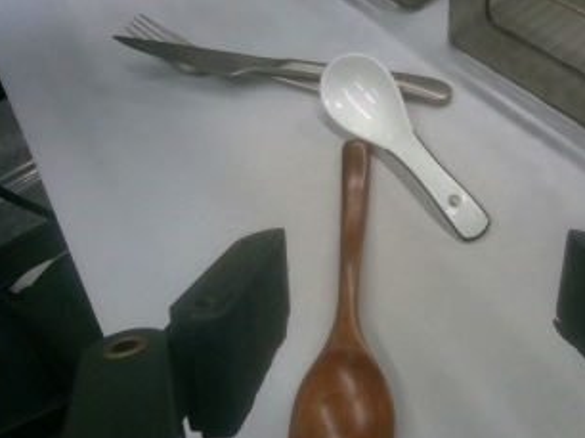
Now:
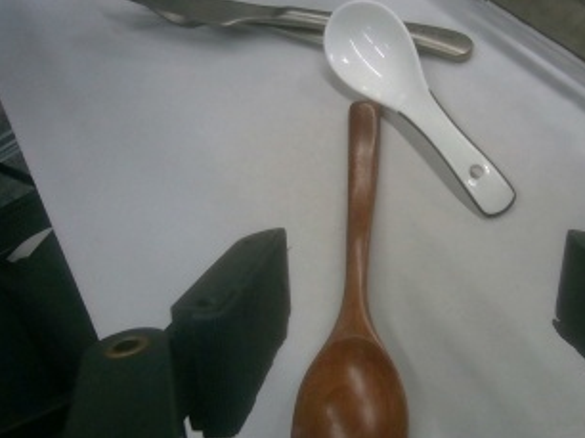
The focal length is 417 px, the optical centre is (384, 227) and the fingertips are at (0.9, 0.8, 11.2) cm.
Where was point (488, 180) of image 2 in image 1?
[465, 208]
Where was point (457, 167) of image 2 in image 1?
[438, 197]
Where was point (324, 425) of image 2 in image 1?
[319, 428]
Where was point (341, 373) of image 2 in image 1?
[334, 381]
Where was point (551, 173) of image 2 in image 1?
[522, 201]
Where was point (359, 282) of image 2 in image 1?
[350, 299]
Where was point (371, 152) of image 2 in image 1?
[362, 184]
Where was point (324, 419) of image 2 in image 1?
[319, 423]
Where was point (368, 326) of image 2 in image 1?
[358, 338]
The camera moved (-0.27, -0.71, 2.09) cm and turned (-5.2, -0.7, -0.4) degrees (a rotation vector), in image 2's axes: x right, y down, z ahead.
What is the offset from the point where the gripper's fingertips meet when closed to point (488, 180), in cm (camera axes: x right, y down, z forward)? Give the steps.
Match in image 1: (465, 208)
Lens distortion: small
Without the rotation = (465, 208) rotated by (5.2, 0.7, 0.4) degrees = (471, 170)
Shift in x = 471 - 488 = -17 px
Pixels from centre = 471 - 384 = 87 px
Depth = (focal length * move right - pixels from centre * move ahead) / shift = (417 * (-0.27) - 87 * 2.09) / (-17) = (-112.59 - 181.83) / (-17) = -294.42 / (-17) = 17.3 cm
Right of the camera = (x - centre x) * depth / focal length = (488 - 384) * 17.3 / 417 = 4.3 cm
Down from the camera = (y - centre y) * depth / focal length = (180 - 227) * 17.3 / 417 = -1.9 cm
Offset = (right, down, depth) - fingertips = (4.3, -1.9, 17.3) - (0.9, 0.8, 11.2) = (3.4, -2.7, 6.1) cm
Between the fingers? no
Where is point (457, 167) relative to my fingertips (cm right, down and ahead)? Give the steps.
Match in image 1: (438, 197)
Lens distortion: small
Without the rotation = (438, 197) rotated by (5.2, 0.7, 0.4) degrees = (444, 159)
Shift in x = 444 - 457 = -13 px
Pixels from centre = 444 - 384 = 60 px
Depth = (focal length * move right - pixels from centre * move ahead) / shift = (417 * (-0.27) - 60 * 2.09) / (-13) = (-112.59 - 125.4) / (-13) = -237.99 / (-13) = 18.3 cm
Right of the camera = (x - centre x) * depth / focal length = (457 - 384) * 18.3 / 417 = 3.2 cm
Down from the camera = (y - centre y) * depth / focal length = (167 - 227) * 18.3 / 417 = -2.6 cm
Offset = (right, down, depth) - fingertips = (3.2, -2.6, 18.3) - (0.9, 0.8, 11.2) = (2.3, -3.4, 7.1) cm
Between the fingers? no
